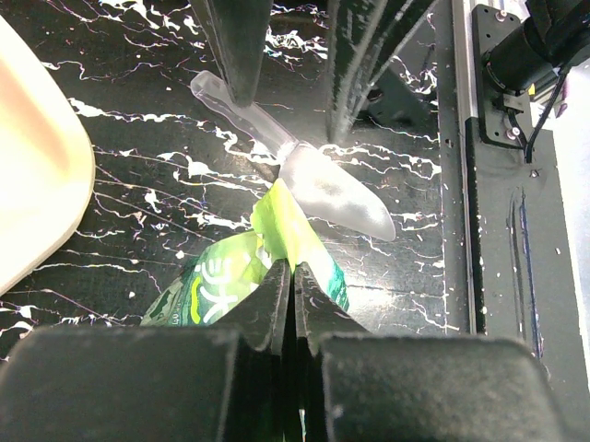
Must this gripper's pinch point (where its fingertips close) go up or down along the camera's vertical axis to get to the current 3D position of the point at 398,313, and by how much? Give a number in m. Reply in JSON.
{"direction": "down", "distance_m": 0.066}

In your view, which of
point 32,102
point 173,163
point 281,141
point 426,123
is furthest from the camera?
point 426,123

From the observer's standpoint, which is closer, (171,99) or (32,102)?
(32,102)

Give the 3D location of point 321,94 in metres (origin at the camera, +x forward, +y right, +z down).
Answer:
(0.380, 0.026, -0.138)

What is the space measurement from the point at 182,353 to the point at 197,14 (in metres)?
0.15

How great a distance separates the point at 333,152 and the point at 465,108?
19.6cm

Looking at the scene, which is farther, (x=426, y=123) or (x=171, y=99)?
(x=426, y=123)

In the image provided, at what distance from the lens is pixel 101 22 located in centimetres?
33.9

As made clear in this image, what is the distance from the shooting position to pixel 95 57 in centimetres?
32.9

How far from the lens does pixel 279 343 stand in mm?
74

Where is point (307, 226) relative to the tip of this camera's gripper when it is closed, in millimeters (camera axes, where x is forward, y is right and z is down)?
(7, 7, -18)

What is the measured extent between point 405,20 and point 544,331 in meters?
0.37

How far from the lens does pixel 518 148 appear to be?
1.394 ft

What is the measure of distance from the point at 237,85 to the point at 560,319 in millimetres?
412

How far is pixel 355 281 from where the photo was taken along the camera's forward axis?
0.34 m

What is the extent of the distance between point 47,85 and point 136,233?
12.5 centimetres

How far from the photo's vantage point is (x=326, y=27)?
40.5 centimetres

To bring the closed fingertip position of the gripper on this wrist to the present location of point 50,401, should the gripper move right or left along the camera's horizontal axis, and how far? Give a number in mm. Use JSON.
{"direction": "left", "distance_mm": 18}

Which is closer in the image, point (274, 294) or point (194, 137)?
point (274, 294)

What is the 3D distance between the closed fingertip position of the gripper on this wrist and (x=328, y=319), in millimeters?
62

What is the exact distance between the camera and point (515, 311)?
1.217 feet

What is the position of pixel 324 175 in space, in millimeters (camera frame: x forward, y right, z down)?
(357, 27, -49)

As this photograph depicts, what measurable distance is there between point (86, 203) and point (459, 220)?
1.186 feet

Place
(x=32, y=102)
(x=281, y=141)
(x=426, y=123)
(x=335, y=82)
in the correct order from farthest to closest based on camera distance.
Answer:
(x=426, y=123) → (x=281, y=141) → (x=32, y=102) → (x=335, y=82)

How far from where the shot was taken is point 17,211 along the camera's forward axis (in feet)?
0.65

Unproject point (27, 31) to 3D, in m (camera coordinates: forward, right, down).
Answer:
(0.319, -0.241, -0.173)

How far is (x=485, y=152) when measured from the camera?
414 millimetres
